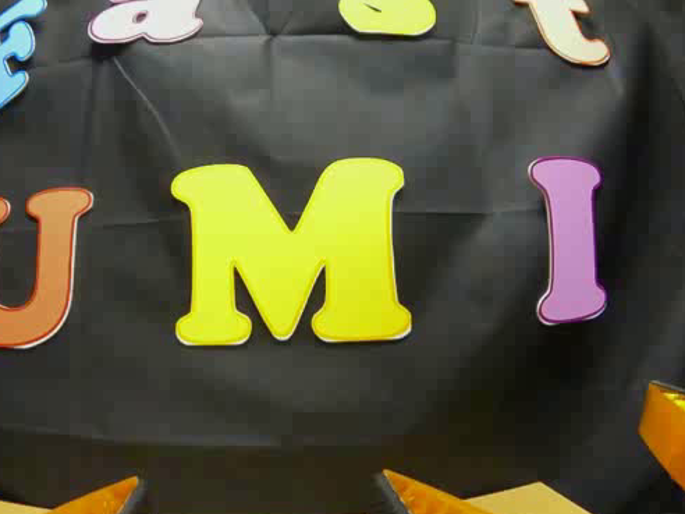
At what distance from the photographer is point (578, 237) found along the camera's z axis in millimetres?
654

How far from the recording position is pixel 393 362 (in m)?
0.60

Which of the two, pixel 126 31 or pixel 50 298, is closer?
pixel 50 298

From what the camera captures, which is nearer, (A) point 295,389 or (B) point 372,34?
(A) point 295,389

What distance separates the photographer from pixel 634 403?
2.213ft

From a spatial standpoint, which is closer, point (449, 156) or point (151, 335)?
point (151, 335)

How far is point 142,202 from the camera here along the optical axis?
591 mm

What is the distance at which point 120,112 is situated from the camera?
62.0 centimetres

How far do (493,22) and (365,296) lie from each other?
0.66 meters

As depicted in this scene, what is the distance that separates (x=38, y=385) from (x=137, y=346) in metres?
0.17

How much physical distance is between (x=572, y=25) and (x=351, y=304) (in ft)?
2.56

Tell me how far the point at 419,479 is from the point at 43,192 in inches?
30.44

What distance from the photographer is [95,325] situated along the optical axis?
21.05 inches

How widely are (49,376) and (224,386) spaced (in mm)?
259

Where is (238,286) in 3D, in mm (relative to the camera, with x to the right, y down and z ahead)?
(-140, 45, 584)

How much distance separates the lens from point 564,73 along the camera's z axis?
70.9 cm

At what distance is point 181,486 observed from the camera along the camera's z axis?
50.4 cm

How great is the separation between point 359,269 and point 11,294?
1.711ft

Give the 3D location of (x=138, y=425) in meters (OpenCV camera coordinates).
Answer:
(-0.271, 0.259, 0.509)

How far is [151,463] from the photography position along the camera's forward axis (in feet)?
1.64

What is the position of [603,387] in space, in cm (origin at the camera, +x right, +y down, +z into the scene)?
(48.1, 24.6, 66.2)
